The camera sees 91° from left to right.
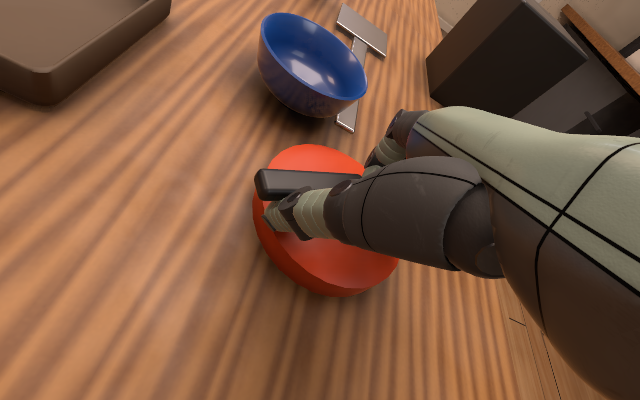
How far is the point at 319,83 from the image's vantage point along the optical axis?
0.336 metres

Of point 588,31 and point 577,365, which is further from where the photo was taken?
point 588,31

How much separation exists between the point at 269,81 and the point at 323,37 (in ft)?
0.316

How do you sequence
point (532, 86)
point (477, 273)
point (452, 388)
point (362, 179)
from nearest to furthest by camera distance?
point (477, 273)
point (362, 179)
point (452, 388)
point (532, 86)

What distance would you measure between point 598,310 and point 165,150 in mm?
229

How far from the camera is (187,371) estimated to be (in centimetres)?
15.8

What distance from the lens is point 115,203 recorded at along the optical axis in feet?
0.597

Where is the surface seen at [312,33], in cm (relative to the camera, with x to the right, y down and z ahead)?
(-0.8, -16.8, 32.0)

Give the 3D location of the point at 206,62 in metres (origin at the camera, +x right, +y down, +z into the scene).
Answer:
(-0.101, -0.123, 0.283)

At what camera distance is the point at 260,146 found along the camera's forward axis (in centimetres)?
26.2

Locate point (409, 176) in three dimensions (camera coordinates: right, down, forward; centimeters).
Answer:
(2.8, -0.7, 9.9)

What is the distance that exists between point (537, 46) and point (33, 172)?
541 millimetres

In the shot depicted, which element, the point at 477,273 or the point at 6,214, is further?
the point at 6,214

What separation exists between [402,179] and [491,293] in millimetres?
278

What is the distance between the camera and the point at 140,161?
203 millimetres

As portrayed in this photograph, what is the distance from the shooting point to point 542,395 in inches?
53.76

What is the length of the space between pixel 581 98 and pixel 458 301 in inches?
95.05

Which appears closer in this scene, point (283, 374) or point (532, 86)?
point (283, 374)

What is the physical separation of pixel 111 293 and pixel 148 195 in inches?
2.40

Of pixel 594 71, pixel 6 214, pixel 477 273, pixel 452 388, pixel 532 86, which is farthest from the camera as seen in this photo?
pixel 594 71

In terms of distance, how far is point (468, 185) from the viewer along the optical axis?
0.286 ft

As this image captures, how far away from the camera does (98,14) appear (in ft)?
0.804

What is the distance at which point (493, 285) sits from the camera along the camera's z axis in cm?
32.4
